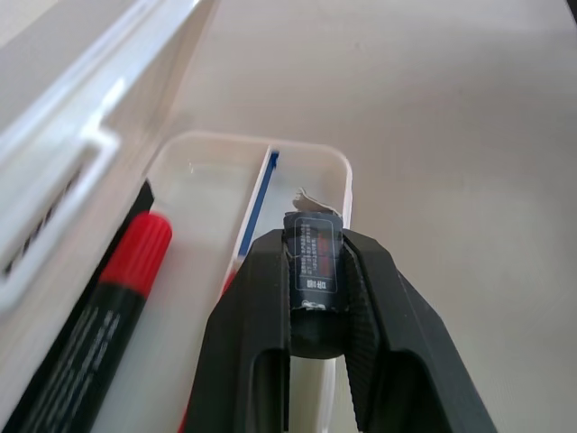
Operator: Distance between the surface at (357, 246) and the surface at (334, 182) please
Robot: 108 millimetres or so.
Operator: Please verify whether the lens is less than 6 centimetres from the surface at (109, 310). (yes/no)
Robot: No.
